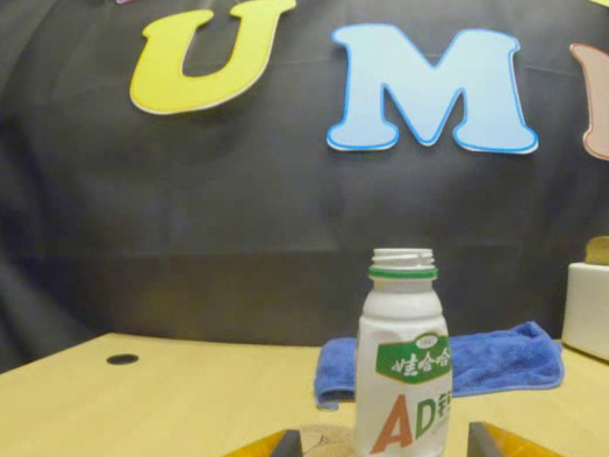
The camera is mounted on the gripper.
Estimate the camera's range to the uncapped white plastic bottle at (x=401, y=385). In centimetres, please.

17.1 cm, roughly.

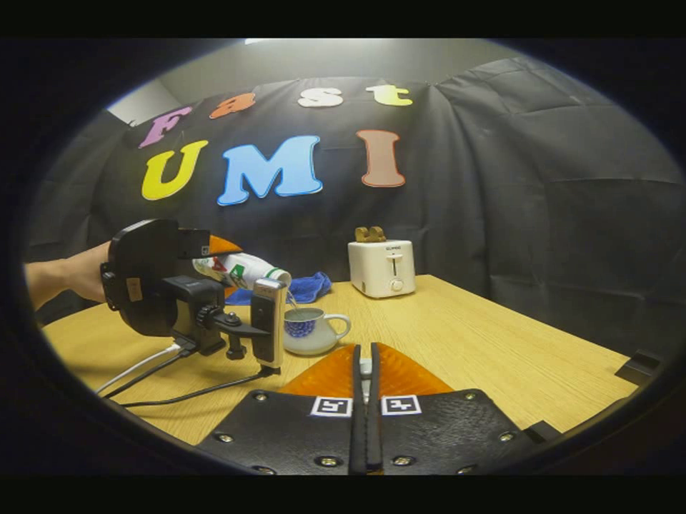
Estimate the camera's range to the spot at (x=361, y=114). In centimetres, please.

74.5 cm, roughly.

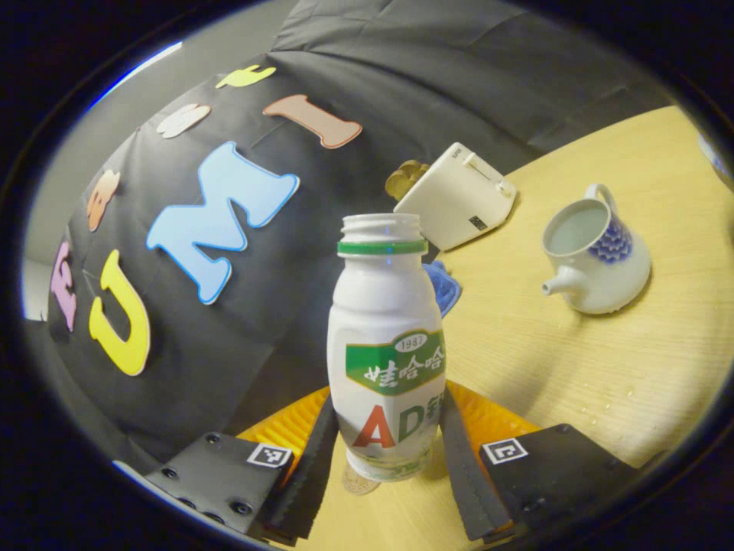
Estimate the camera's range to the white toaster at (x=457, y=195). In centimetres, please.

37.5 cm, roughly.

